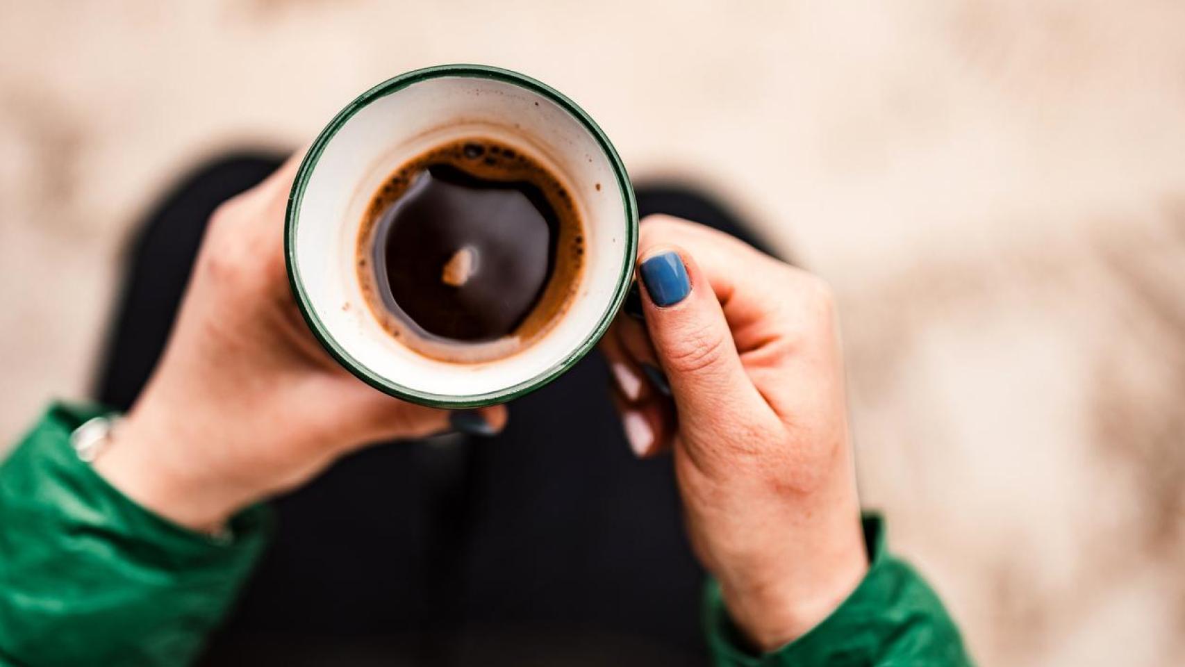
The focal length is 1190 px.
What's the camera's distance to the coffee cup? I need it in inches. Roughly is fine. Number only.
=> 12
For the coffee cup, is its width over 2 inches? Return a boolean.
=> True
